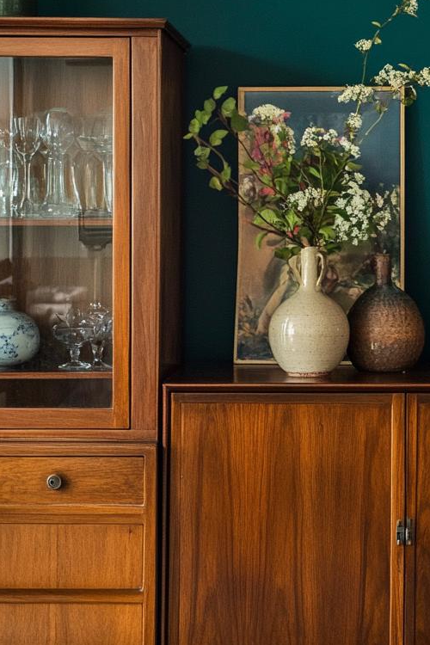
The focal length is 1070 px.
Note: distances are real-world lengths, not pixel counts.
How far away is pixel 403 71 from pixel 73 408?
1.20 metres

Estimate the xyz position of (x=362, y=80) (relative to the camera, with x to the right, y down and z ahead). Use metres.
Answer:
(0.38, -0.62, 2.70)

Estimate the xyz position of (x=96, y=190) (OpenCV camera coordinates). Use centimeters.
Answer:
(-27, -30, 241)

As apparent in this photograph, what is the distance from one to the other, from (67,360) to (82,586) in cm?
49

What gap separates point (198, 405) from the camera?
7.79 ft

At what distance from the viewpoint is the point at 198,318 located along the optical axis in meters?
2.81

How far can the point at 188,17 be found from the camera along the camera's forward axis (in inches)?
109

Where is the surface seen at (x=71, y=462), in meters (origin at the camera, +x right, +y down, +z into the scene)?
(-0.31, 0.30, 2.40)

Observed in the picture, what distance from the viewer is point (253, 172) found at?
2682mm

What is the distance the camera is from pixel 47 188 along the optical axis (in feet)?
8.05

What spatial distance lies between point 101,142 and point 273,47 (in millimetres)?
627

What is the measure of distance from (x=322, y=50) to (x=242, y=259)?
23.0 inches

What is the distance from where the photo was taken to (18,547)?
7.92 ft

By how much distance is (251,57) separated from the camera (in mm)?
2755

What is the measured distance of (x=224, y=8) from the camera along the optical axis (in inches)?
108

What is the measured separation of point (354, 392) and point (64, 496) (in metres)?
0.68

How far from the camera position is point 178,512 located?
2.40 meters

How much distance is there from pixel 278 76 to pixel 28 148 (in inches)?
27.7
